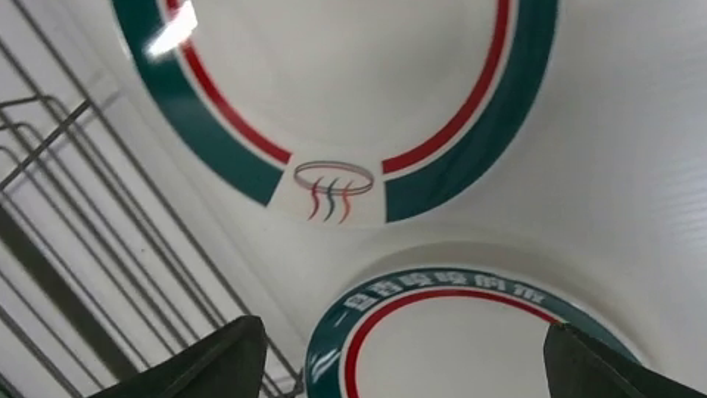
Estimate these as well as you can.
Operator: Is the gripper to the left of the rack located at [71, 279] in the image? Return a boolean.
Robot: false
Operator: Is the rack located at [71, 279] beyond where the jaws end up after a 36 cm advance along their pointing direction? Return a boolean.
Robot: false
